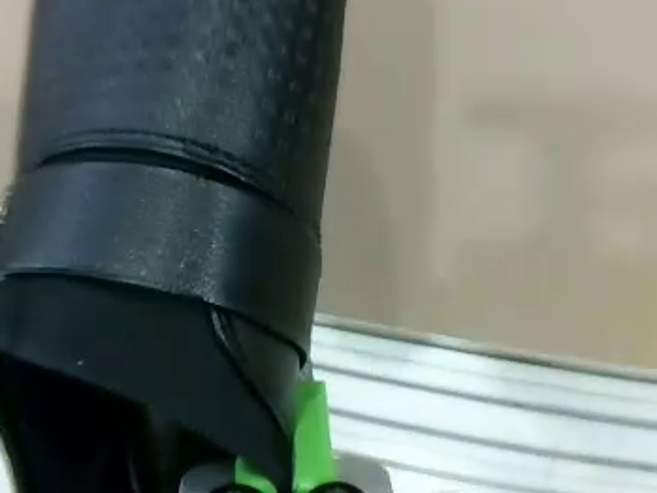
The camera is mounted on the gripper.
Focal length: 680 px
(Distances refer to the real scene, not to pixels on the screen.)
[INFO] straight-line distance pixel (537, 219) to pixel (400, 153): 0.063 m
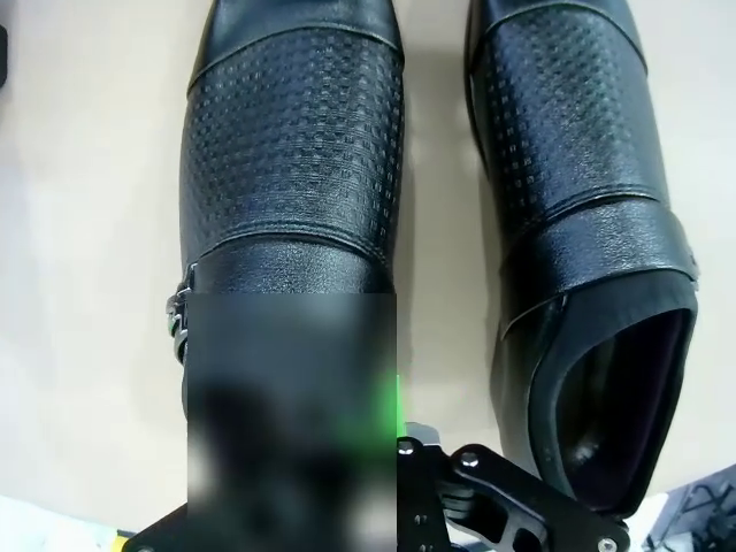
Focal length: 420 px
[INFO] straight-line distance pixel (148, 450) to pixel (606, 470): 0.275 m
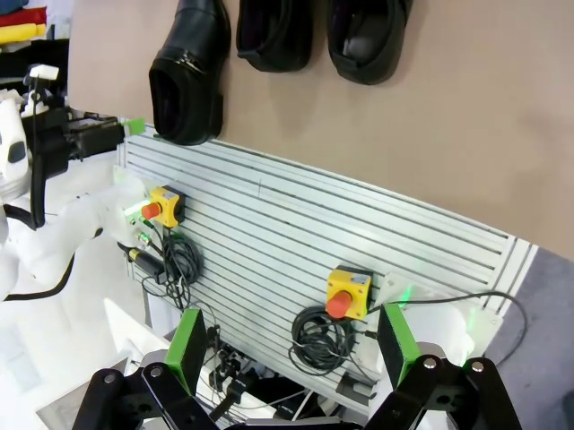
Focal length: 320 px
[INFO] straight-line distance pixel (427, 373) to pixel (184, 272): 0.830 m
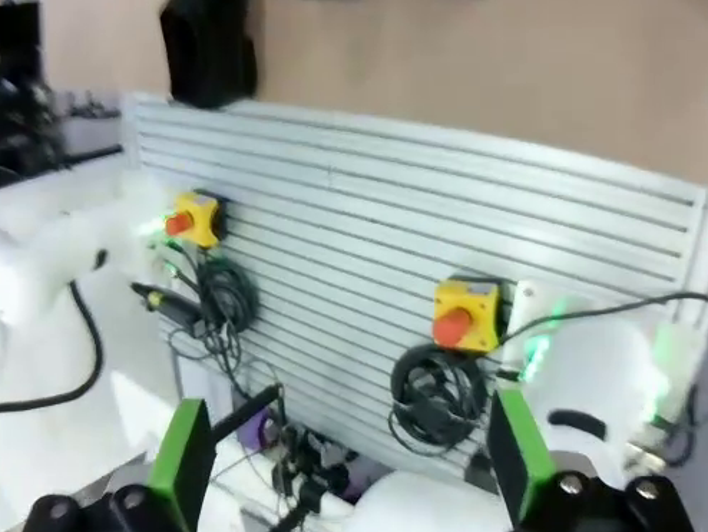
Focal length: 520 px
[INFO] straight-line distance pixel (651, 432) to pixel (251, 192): 0.679 m
